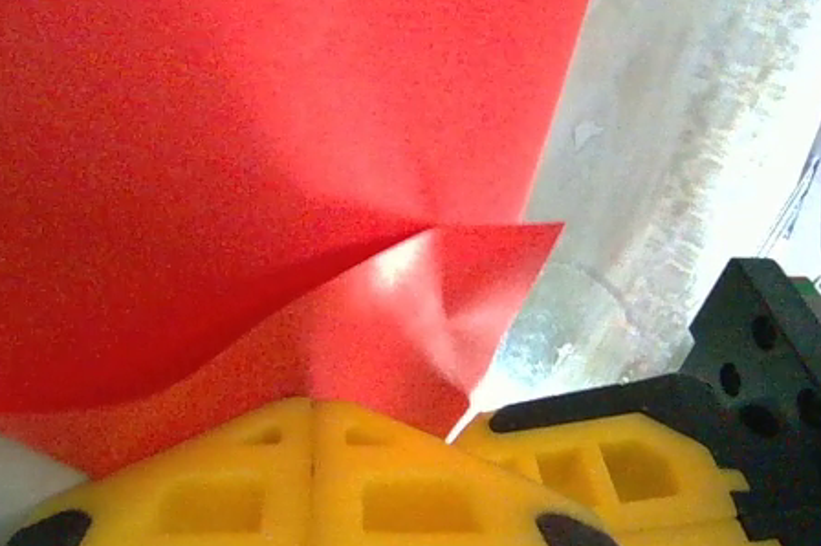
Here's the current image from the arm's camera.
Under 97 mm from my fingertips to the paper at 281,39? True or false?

True

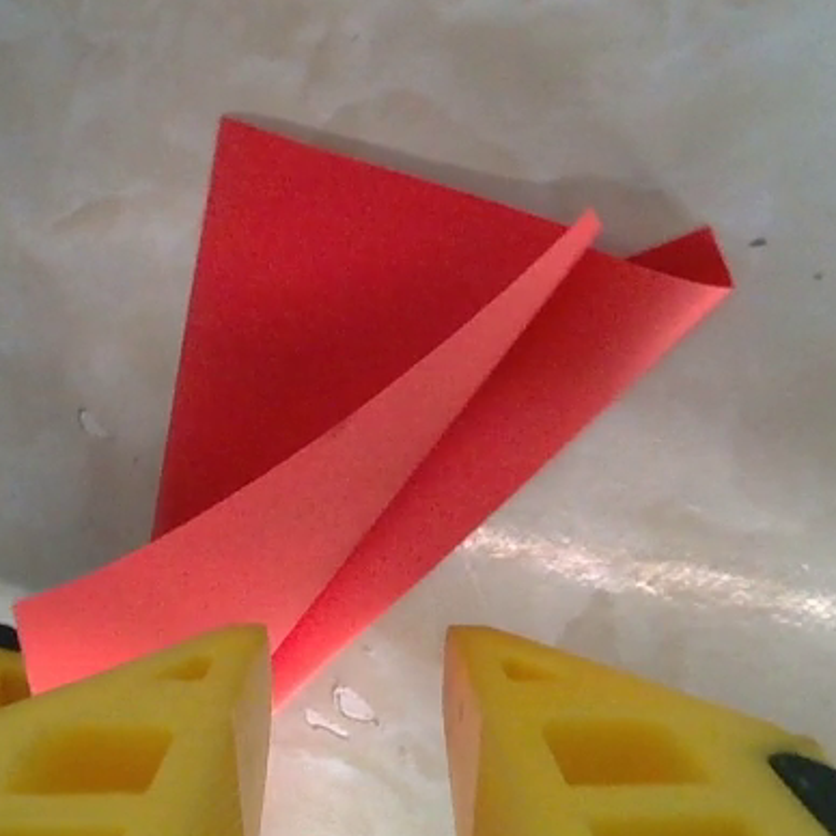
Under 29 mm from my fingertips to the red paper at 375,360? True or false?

False

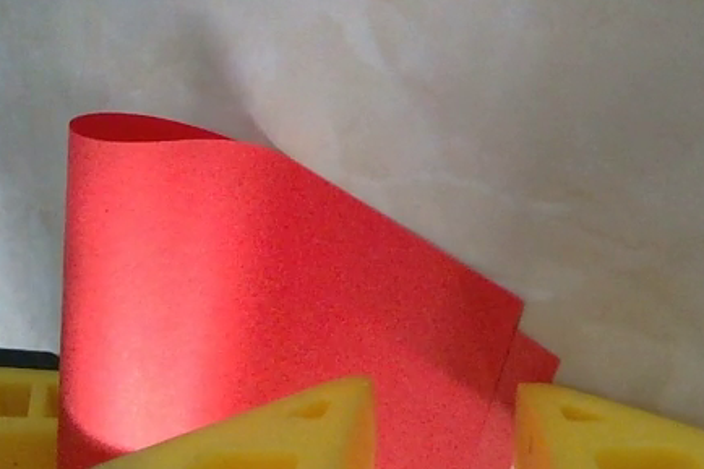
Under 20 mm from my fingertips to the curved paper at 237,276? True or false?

False

